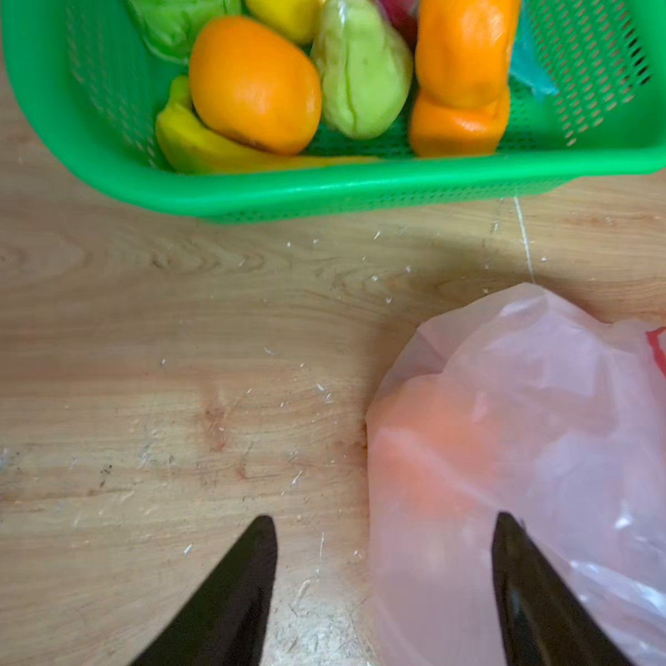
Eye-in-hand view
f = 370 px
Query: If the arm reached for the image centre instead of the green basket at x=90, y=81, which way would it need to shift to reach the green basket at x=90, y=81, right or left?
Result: Left.
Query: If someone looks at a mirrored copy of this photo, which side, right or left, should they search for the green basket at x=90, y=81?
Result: Right.
